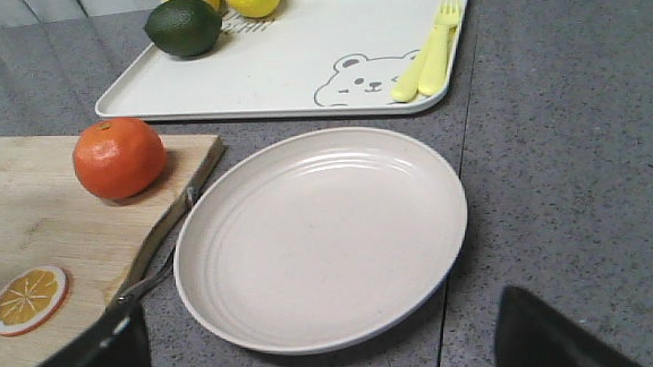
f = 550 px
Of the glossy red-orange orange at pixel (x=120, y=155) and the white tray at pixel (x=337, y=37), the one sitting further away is the white tray.
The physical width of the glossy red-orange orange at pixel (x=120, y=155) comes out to 2.8 inches.
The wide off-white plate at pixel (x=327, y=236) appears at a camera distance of 15.3 inches.
